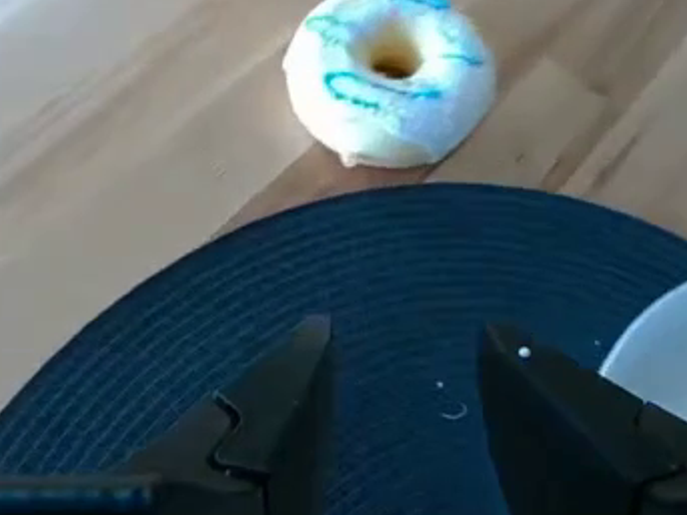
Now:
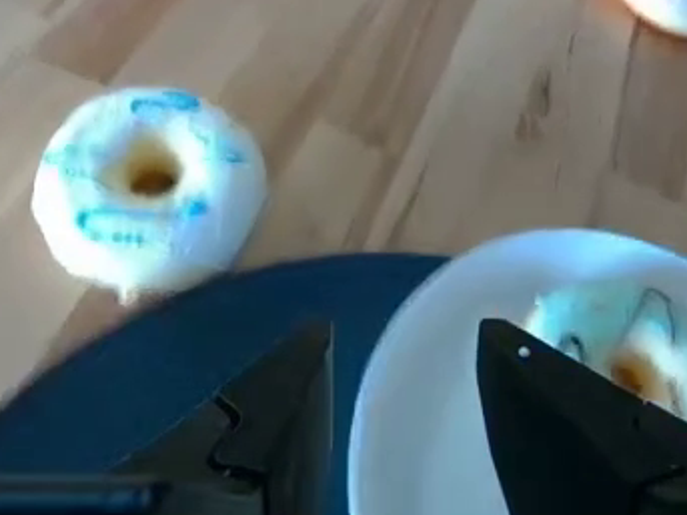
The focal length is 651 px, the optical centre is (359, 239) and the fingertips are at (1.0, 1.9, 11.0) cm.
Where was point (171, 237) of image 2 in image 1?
[404, 112]
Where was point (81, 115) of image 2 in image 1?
out of view
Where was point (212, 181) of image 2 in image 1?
[449, 74]
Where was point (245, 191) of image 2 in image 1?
[476, 92]
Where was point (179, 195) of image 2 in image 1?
[416, 80]
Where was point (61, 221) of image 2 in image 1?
[309, 77]
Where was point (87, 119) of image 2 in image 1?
out of view
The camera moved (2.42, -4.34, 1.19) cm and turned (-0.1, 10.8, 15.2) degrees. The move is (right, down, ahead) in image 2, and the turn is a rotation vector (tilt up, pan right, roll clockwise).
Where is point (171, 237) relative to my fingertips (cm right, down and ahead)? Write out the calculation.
In image 1: (404, 112)
Lens distortion: small
With the camera's turn undone = (404, 112) rotated by (0.1, -10.8, -15.2) degrees = (247, 119)
Disparity in y = 119 - 237 = -118 px
Pixels from centre = 119 - 239 = -120 px
Depth = (focal length * move down - pixels from centre * move ahead) / disparity = (651 * (-4.34) - (-120) * 1.19) / (-118) = (-2825.34 - (-142.8)) / (-118) = -2682.54 / (-118) = 22.7 cm
Right of the camera = (x - centre x) * depth / focal length = (171 - 359) * 22.7 / 651 = -6.6 cm
Down from the camera = (y - centre y) * depth / focal length = (237 - 239) * 22.7 / 651 = -0.1 cm
From the fingertips = (right, down, depth) - fingertips = (-6.6, -0.1, 22.7) - (1.0, 1.9, 11.0) = (-7.6, -2.0, 11.7) cm
If I closed now, would that point be between the fingertips? no
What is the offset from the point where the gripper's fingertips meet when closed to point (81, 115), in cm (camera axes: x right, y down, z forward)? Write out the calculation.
In image 1: out of view, so can't triangulate
Depth by eye ~ 24.8 cm
Right of the camera = (x - centre x) * depth / focal length = (81 - 359) * 24.8 / 651 = -10.6 cm
Down from the camera = (y - centre y) * depth / focal length = (115 - 239) * 24.8 / 651 = -4.7 cm
From the fingertips = (right, down, depth) - fingertips = (-10.6, -4.7, 24.8) - (1.0, 1.9, 11.0) = (-11.6, -6.6, 13.8) cm
If I closed now, would that point be between the fingertips? no
